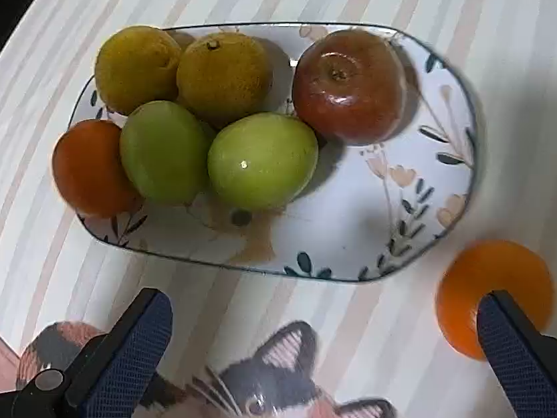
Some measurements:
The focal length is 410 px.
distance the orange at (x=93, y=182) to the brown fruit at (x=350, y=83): 15.7cm
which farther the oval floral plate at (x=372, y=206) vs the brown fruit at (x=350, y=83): The oval floral plate
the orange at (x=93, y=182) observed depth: 21.6cm
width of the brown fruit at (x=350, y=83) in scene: 6.0cm
